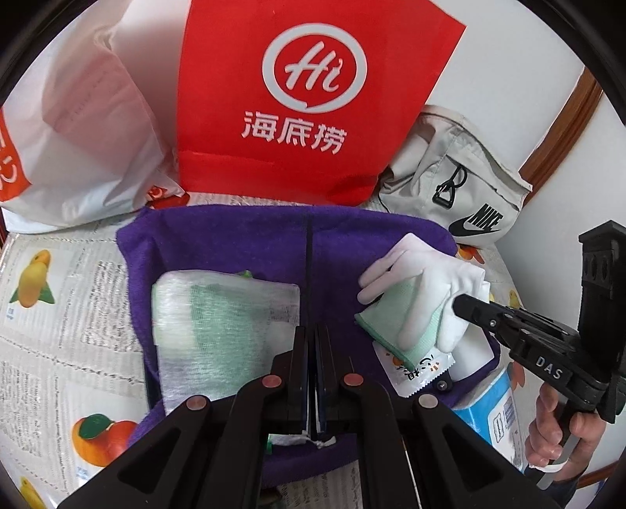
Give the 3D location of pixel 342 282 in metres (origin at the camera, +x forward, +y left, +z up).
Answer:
(0.230, -0.032, -0.010)

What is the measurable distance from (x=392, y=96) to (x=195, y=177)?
21.4 cm

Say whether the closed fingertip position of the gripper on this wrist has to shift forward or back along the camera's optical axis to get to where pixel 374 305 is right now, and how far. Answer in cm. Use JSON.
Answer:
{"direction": "forward", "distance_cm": 8.0}

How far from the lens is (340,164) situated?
0.755 feet

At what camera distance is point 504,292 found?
0.36 metres

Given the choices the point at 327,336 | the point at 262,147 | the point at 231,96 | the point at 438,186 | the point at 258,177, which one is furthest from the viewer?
the point at 438,186

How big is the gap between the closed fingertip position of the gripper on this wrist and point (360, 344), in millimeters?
88

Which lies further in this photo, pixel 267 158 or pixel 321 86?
pixel 267 158

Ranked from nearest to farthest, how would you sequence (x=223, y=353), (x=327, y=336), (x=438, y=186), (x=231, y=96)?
(x=327, y=336)
(x=223, y=353)
(x=231, y=96)
(x=438, y=186)

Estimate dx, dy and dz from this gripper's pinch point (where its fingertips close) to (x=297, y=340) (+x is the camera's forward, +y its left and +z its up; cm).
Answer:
(-2.4, 0.5, 0.4)

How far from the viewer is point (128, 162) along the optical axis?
156 mm

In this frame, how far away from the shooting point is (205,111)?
0.533 feet

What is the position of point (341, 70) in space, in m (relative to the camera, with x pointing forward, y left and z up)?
(0.144, -0.027, 0.164)

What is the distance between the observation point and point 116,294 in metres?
0.15

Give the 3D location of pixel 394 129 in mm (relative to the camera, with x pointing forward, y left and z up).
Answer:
(198, -84, 142)

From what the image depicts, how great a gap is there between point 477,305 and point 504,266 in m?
0.41

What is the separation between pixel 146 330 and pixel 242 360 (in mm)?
65

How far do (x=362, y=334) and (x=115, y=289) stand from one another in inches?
8.74

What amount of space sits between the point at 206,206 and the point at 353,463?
0.798 ft

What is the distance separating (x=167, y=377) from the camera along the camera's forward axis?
11.1cm

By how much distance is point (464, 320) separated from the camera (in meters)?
0.16

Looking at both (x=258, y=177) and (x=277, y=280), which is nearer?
(x=277, y=280)

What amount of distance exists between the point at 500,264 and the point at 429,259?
1.306ft

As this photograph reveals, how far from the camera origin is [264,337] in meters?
0.14

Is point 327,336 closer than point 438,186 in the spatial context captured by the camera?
Yes

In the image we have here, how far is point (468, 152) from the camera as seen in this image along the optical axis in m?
0.23

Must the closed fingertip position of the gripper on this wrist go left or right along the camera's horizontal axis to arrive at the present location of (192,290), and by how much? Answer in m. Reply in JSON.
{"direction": "left", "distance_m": 0.068}
